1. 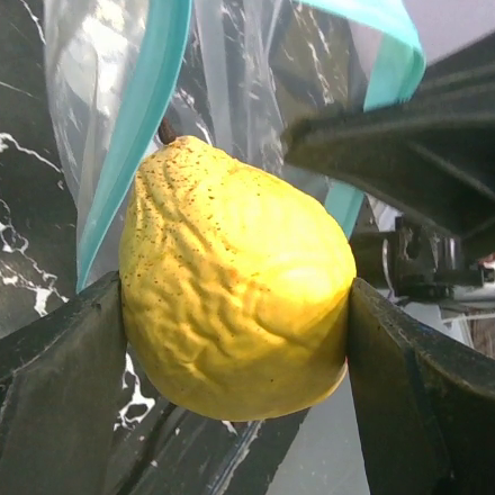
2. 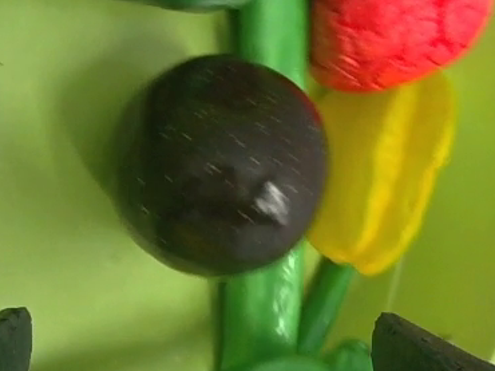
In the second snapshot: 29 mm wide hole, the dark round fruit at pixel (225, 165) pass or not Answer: No
